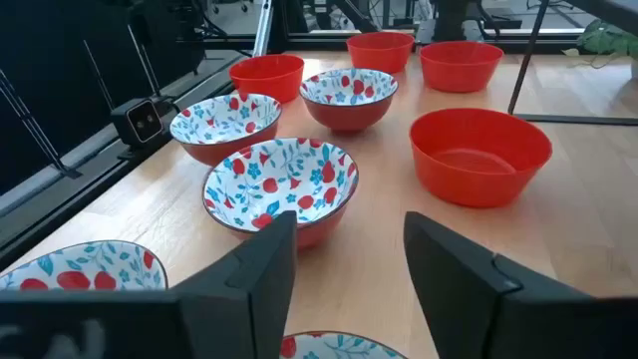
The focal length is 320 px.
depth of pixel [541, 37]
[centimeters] 66.3 centimeters
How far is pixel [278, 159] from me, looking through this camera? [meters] 0.299 meters
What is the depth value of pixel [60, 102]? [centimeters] 210.0 centimeters
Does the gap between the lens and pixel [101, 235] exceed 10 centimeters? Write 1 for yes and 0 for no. 1
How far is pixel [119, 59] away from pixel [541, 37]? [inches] 109.1 inches
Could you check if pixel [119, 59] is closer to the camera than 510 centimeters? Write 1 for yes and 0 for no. 1
